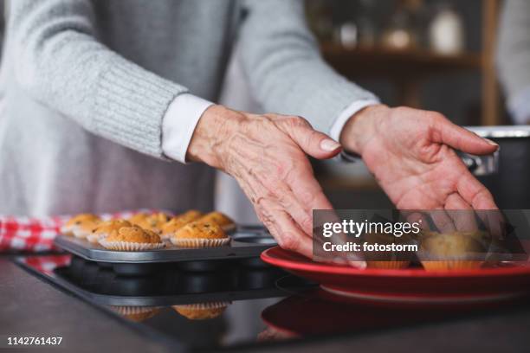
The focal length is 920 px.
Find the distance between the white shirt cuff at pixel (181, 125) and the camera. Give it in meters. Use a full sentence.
Seen from the camera, the white shirt cuff at pixel (181, 125) lies at a depth of 1.079 m.
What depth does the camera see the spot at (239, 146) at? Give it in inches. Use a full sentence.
The spot at (239, 146) has a depth from the camera of 39.8 in.
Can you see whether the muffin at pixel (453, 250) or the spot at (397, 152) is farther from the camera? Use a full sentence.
Of the muffin at pixel (453, 250) and the spot at (397, 152), the one sitting further away is the spot at (397, 152).
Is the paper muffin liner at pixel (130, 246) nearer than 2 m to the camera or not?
yes
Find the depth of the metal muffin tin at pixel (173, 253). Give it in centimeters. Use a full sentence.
In camera coordinates, the metal muffin tin at pixel (173, 253) has a depth of 97.5 cm.
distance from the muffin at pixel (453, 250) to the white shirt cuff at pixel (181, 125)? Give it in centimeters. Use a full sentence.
The distance separating the muffin at pixel (453, 250) and the white shirt cuff at pixel (181, 125) is roughly 37.9 cm.
